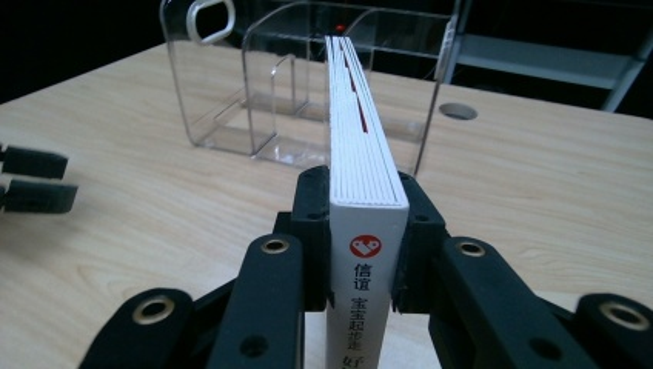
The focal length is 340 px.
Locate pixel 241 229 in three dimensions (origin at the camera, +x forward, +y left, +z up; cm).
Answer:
(27.1, 6.9, -3.7)

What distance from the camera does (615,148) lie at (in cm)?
37.9

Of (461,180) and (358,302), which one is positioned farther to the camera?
(461,180)

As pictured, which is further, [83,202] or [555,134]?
[555,134]

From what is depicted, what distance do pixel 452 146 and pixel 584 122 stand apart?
202 mm

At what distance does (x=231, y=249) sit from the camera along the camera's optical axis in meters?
0.26

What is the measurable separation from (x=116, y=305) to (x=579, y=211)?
0.38 m

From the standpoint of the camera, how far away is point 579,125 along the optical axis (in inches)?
16.52

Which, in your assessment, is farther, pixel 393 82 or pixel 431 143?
pixel 393 82

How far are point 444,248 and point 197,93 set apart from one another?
342 mm

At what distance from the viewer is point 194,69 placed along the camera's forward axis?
340mm

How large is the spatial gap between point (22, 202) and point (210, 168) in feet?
0.47

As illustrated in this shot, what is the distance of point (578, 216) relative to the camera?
29.1 cm

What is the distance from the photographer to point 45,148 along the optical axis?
0.36 m

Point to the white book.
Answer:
(362,145)

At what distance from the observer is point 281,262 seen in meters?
0.07

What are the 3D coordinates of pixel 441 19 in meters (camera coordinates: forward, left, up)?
(0.319, -0.110, 0.158)

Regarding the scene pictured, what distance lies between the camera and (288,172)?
0.33 metres
